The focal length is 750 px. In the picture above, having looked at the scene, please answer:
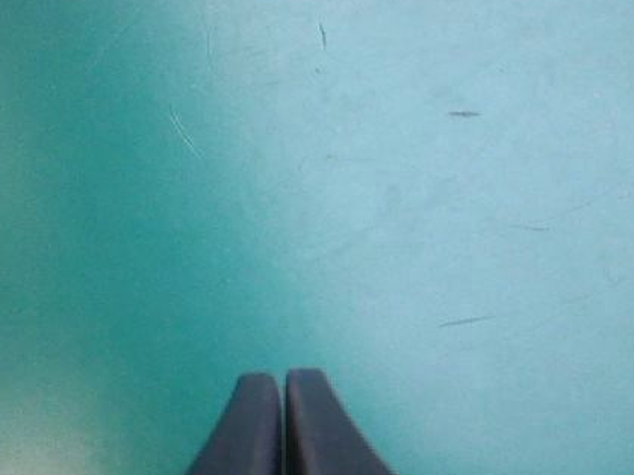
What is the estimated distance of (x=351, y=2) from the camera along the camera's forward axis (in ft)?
0.768

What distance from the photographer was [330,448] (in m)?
0.091

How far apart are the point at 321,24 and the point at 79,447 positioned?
5.65 inches

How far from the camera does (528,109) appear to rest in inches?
8.90

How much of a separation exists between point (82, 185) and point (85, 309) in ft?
0.123

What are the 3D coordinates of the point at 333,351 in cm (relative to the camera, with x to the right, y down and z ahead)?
(0.5, 3.2, 21.0)

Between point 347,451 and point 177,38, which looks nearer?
point 347,451

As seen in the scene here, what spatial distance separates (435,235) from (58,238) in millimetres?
110

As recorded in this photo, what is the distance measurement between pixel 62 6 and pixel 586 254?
0.176m

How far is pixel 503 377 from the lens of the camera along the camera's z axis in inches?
8.21

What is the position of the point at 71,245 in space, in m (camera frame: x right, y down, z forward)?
(-0.072, 0.002, 0.217)

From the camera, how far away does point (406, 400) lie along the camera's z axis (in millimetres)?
207

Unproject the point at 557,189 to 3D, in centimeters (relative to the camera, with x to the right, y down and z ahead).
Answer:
(6.9, -1.4, 22.0)

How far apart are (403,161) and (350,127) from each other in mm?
19

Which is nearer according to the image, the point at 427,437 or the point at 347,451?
the point at 347,451

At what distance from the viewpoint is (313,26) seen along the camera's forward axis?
23.2 centimetres

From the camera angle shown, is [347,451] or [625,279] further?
[625,279]

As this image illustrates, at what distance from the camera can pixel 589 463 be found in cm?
20.4

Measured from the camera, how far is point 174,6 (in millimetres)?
234

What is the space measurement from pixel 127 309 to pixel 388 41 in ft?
0.369

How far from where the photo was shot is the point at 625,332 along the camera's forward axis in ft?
0.694
